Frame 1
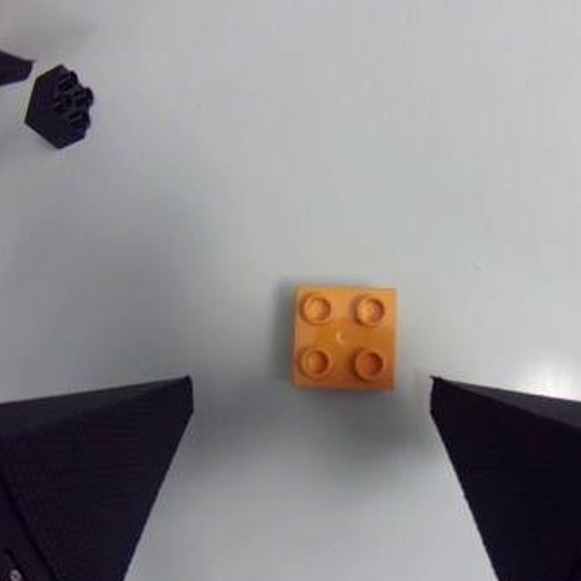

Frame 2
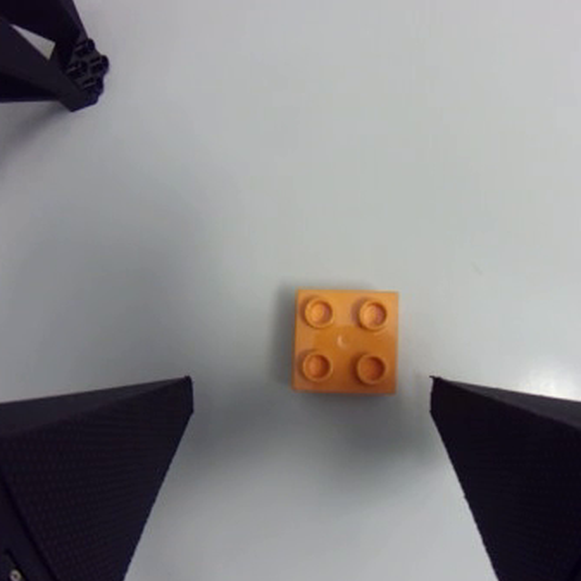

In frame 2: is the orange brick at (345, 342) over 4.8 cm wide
No.
